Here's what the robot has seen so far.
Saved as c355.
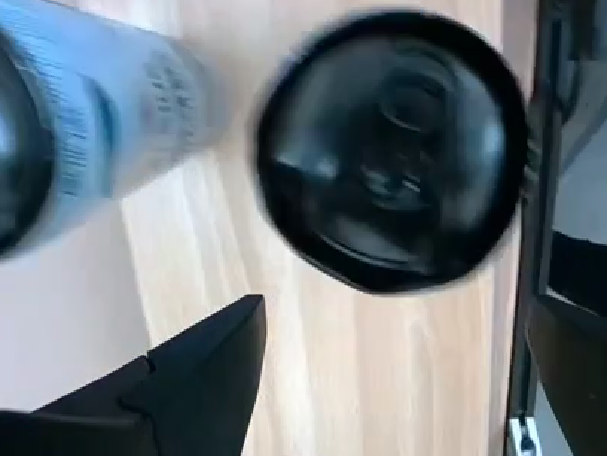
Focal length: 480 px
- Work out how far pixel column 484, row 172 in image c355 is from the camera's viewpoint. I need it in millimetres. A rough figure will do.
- The depth is 86mm.
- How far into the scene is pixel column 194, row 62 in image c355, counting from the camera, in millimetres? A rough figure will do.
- About 204mm from the camera.
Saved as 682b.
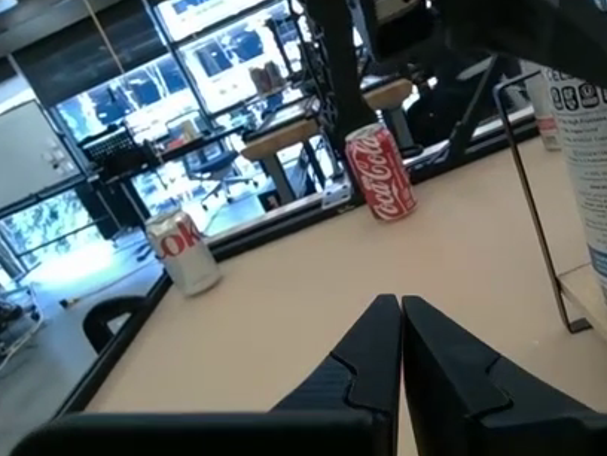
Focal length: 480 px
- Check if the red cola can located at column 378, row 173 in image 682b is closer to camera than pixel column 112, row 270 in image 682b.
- yes
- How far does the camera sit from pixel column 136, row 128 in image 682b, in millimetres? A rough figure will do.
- Its depth is about 4908mm.
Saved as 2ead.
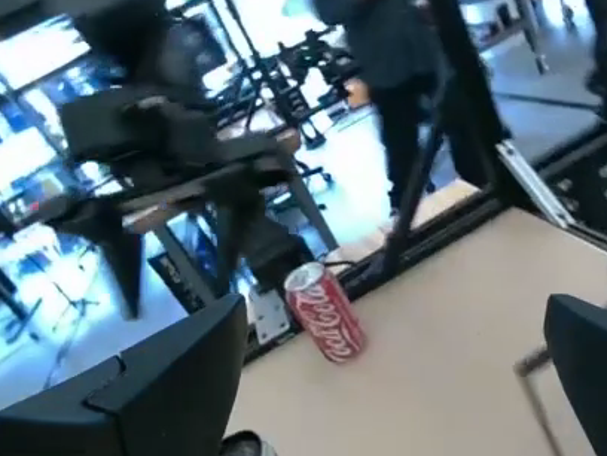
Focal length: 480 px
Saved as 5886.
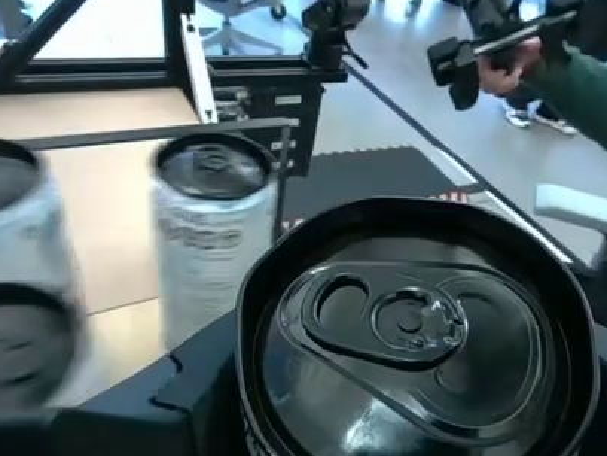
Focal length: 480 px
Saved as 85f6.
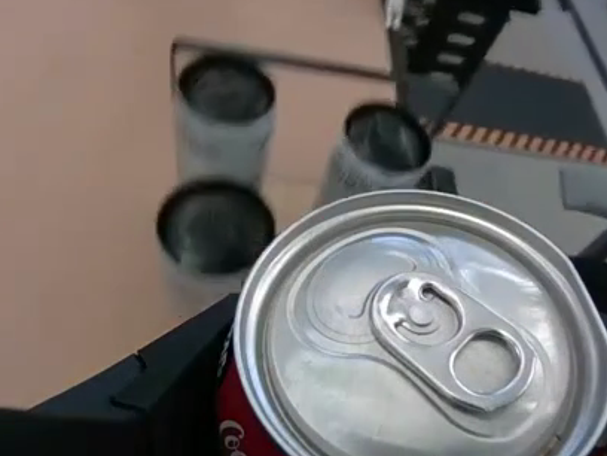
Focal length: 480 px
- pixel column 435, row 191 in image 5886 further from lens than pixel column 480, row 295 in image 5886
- yes
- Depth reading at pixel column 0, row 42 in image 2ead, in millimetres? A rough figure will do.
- Maybe 3702mm.
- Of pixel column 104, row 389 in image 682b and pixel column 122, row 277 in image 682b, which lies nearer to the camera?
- It's pixel column 104, row 389 in image 682b.
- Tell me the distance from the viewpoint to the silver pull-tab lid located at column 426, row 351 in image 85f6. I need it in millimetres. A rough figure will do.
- I'd say 74mm.
